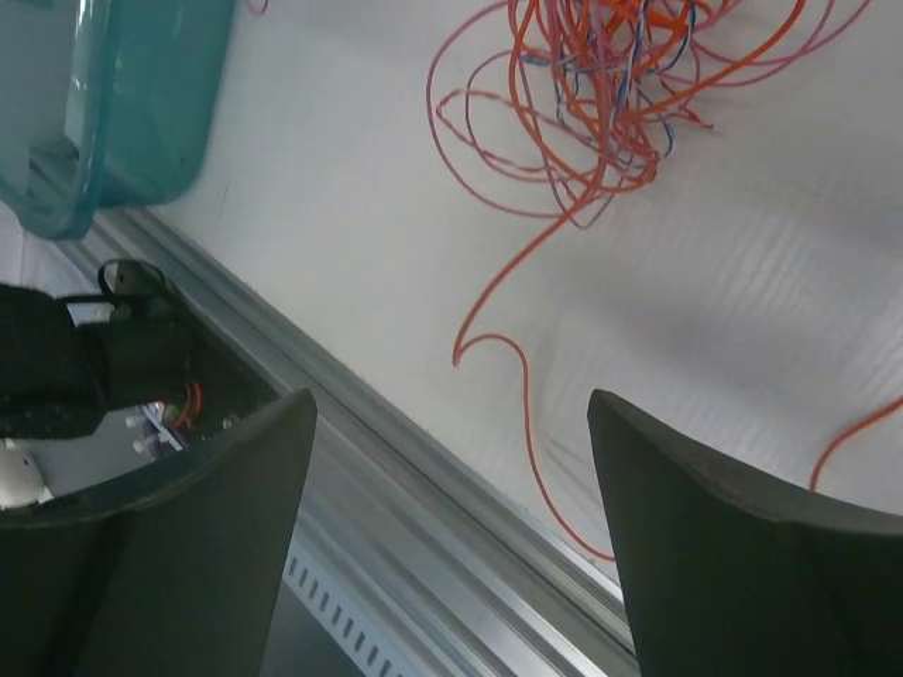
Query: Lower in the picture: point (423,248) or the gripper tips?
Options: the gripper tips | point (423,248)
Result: the gripper tips
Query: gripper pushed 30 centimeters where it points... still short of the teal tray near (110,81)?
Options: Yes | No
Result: No
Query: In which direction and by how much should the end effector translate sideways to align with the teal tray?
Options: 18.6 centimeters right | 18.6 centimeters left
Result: 18.6 centimeters left
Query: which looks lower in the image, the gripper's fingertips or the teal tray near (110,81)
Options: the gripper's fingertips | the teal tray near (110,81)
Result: the gripper's fingertips
